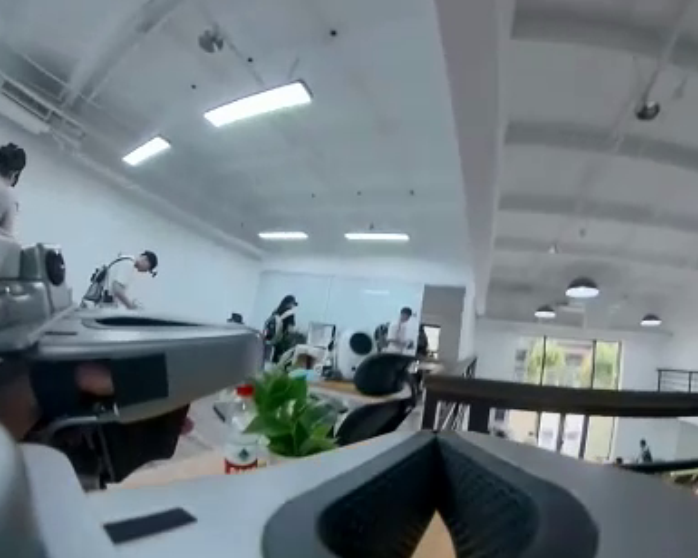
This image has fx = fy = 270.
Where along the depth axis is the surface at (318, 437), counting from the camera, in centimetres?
approx. 51.0 centimetres

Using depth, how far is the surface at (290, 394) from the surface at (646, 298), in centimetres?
approx. 756.8 centimetres

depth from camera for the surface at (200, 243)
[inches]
approx. 241.6 inches

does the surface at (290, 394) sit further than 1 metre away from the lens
no

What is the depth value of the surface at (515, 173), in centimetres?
approx. 324.6 centimetres

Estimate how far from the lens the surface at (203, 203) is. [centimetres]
approx. 610.4 centimetres

